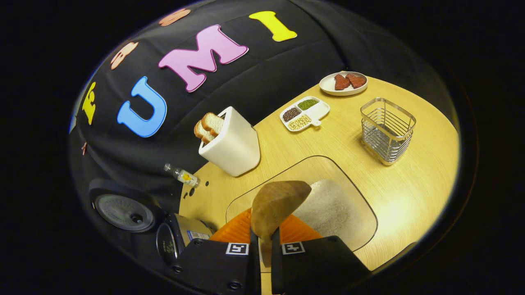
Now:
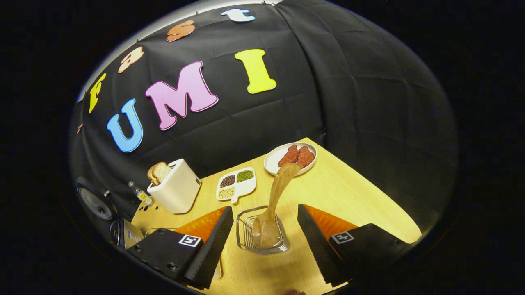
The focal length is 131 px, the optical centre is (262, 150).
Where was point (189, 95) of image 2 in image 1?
[215, 51]
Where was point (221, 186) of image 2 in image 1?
[286, 120]
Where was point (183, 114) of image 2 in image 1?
[213, 69]
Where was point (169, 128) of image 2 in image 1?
[199, 87]
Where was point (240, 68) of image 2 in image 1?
[258, 24]
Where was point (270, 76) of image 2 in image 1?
[288, 28]
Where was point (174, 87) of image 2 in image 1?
[195, 49]
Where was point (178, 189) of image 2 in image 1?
[242, 136]
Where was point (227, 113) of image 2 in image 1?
[261, 59]
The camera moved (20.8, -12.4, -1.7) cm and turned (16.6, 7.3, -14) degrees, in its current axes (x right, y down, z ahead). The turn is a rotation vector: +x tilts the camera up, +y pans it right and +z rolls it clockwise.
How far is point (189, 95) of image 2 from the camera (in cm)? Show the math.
In image 1: (215, 51)
Lens distortion: too large to triangulate
Estimated depth ≈ 53.0 cm
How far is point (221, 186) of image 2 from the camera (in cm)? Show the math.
In image 1: (286, 120)
Lens distortion: too large to triangulate
Estimated depth ≈ 48.7 cm
